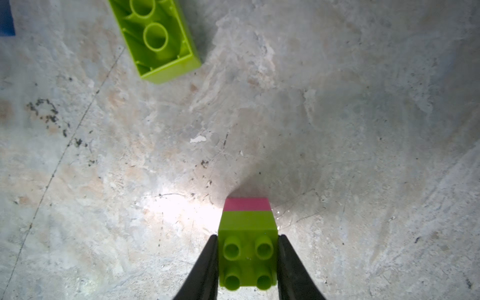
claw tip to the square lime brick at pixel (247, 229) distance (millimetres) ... 15
